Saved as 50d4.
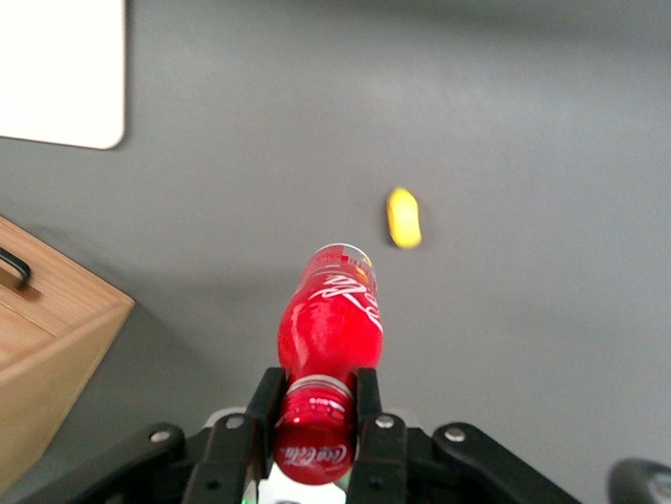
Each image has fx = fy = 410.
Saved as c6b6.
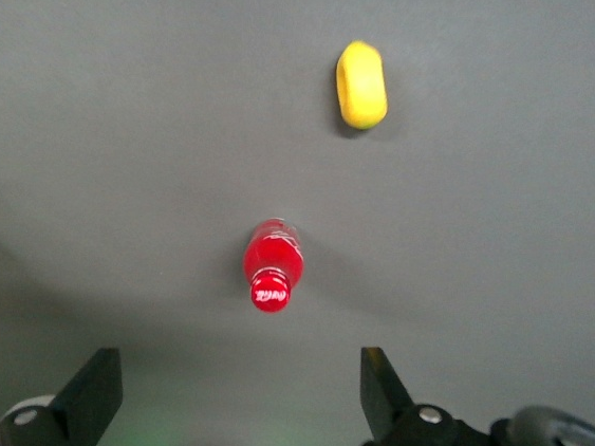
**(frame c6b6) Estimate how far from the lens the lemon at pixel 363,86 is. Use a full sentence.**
Along the camera's viewing axis, the lemon at pixel 363,86 is 39.6 cm out.

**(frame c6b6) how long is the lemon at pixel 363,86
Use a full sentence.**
The object referred to as the lemon at pixel 363,86 is roughly 8.9 cm long.

